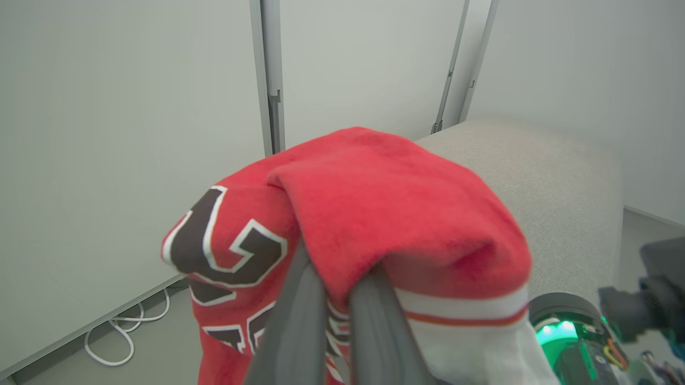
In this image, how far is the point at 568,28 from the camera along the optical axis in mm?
978

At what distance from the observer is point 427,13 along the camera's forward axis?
1016 millimetres

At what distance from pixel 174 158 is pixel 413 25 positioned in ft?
3.136

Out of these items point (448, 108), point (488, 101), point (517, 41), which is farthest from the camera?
point (448, 108)

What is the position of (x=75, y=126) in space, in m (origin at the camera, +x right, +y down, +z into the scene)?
(-0.457, -0.100, 0.420)

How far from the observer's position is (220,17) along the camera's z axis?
525mm

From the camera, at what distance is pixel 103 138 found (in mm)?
457

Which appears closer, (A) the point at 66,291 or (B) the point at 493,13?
(A) the point at 66,291

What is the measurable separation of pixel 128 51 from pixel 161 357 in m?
0.651

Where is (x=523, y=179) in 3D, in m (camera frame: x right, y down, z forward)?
(0.418, -0.013, 0.595)

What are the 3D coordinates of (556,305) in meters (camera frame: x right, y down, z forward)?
(0.128, 0.072, 0.150)

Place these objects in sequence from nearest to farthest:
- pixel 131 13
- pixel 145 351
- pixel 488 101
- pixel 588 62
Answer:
pixel 131 13
pixel 145 351
pixel 588 62
pixel 488 101

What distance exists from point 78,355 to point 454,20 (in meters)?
1.743

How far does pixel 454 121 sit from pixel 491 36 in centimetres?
54.8

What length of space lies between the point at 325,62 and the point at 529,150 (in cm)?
64.3

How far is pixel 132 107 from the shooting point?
1.552 feet

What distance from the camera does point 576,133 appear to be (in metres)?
1.086

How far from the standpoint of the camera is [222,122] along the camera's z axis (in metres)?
0.616

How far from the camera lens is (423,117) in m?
1.375

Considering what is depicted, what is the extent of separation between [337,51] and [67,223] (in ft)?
2.503

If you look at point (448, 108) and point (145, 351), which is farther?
point (448, 108)

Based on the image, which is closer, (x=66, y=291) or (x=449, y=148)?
(x=66, y=291)

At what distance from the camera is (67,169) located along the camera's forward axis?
43.3cm
